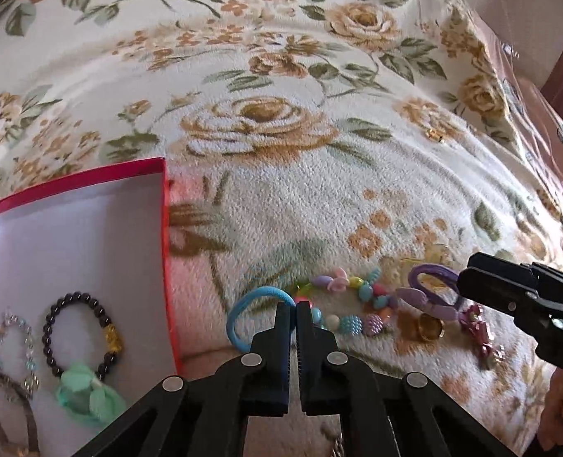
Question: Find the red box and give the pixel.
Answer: <162, 250>

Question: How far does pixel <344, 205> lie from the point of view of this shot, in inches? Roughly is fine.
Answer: 8 inches.

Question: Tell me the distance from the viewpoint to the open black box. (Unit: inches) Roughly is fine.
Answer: I don't see the open black box anywhere in the frame.

